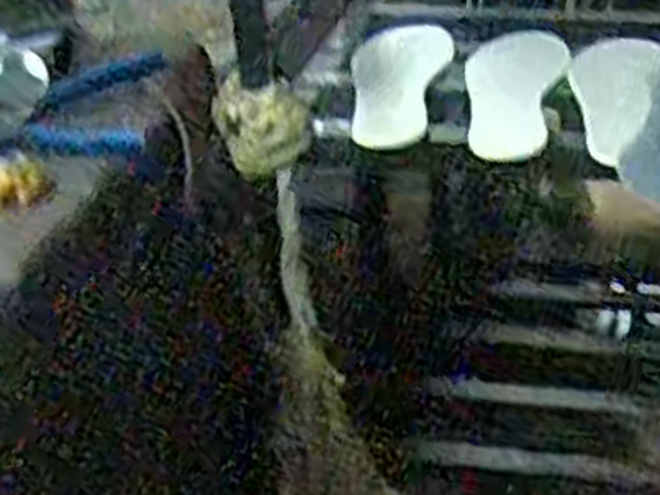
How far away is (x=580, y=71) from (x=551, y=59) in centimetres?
3.2

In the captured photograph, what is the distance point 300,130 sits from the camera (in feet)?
2.578

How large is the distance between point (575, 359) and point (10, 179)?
1.668 ft

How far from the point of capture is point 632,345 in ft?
3.060

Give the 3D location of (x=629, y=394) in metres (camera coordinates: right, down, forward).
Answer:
(0.248, 0.122, 0.938)

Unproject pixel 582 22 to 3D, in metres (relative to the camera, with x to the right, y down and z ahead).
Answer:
(0.229, -0.205, 1.027)

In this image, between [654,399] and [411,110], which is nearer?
[411,110]

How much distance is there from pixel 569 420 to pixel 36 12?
53.6 cm

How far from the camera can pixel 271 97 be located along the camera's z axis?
30.95 inches

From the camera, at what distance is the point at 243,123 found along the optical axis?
782 millimetres

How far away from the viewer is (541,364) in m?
0.923

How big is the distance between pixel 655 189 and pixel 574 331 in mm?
233

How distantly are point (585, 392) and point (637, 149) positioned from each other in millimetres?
284

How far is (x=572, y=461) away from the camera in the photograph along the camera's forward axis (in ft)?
2.950

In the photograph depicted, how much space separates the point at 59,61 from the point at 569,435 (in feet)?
1.615

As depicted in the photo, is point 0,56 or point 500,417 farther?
point 500,417

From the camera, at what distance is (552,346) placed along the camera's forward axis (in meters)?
0.934

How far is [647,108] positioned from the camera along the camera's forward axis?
30.07 inches

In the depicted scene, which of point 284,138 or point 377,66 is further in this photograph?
point 377,66

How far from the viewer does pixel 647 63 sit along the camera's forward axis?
82.8 centimetres

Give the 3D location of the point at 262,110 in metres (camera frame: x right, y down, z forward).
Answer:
(-0.045, -0.093, 0.783)
